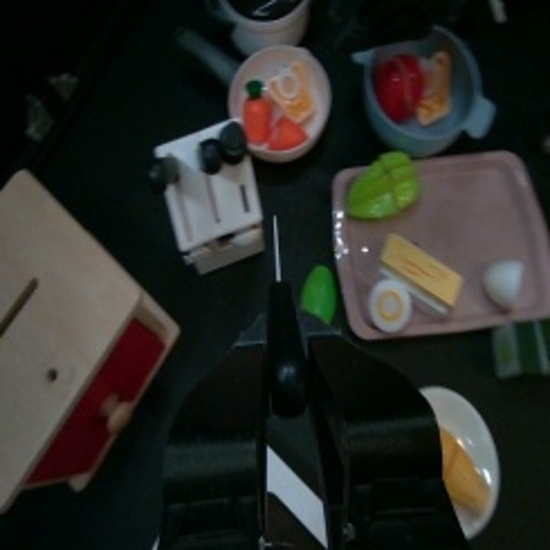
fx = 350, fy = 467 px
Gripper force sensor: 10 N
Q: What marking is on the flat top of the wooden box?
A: A dark slot and a small round hole
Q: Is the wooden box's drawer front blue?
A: No, the drawer front is red.
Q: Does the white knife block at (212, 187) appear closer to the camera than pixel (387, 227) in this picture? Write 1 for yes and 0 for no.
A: 1
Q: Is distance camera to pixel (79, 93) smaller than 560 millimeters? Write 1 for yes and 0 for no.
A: 1
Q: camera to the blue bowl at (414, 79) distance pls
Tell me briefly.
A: Around 377 millimeters.
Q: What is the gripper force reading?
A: 10 N
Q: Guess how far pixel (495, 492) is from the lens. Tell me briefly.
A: Pixel (495, 492) sits about 303 millimeters away.
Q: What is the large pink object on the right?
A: It is a pink tray holding toy food.
